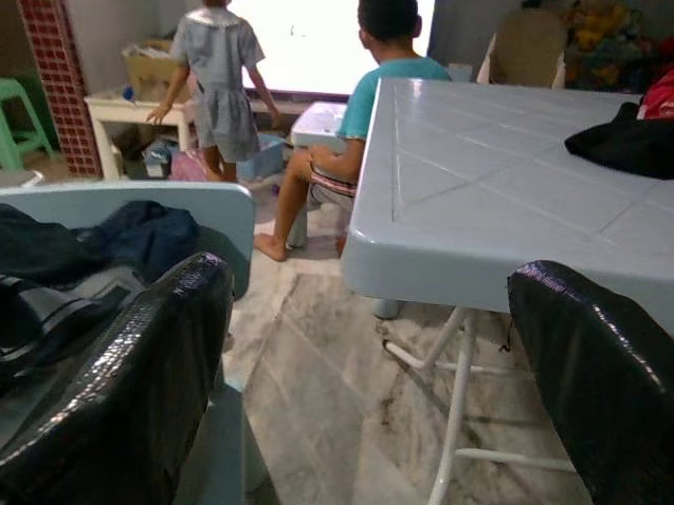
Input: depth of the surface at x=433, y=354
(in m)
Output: 0.907 m
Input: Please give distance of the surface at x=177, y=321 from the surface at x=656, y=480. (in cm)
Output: 7.5 cm
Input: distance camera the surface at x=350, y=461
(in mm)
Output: 956 mm
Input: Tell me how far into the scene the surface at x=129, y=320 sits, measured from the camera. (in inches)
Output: 2.6 in
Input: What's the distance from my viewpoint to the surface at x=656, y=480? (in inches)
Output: 2.4 in
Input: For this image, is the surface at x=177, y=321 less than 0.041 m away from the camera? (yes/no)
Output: No
